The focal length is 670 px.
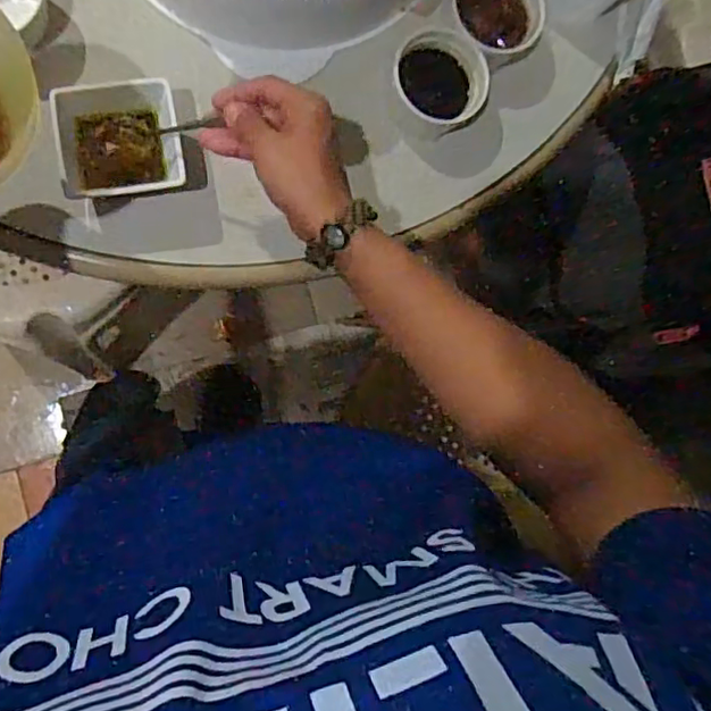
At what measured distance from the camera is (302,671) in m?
0.207

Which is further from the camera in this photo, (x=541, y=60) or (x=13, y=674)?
(x=541, y=60)

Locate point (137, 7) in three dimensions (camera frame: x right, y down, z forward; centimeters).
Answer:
(-17.4, -28.0, 50.7)

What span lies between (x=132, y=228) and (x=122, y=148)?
65mm

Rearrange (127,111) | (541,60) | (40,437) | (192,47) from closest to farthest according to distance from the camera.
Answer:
(127,111), (192,47), (541,60), (40,437)

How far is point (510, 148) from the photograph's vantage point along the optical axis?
580 millimetres

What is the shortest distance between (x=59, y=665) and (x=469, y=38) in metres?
0.507

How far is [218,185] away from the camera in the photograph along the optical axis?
518 millimetres

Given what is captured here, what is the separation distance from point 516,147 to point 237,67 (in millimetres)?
245

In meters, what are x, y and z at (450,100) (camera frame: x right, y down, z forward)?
(0.076, -0.206, 0.537)

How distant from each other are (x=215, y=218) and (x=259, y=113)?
12.9cm

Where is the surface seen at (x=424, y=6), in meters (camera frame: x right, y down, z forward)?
(0.059, -0.301, 0.568)

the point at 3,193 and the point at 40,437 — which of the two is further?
the point at 40,437

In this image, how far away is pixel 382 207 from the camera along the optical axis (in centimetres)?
55.4

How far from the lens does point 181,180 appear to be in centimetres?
47.2

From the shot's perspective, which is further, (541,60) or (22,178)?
(541,60)

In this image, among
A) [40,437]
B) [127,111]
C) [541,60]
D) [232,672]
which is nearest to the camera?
[232,672]

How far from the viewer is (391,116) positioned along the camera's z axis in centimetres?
54.9

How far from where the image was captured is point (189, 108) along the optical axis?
500 millimetres

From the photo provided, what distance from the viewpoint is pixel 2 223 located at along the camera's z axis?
486 mm

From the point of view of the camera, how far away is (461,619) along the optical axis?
21.5 centimetres

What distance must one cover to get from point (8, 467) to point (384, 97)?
0.968m

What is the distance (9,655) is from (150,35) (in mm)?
462
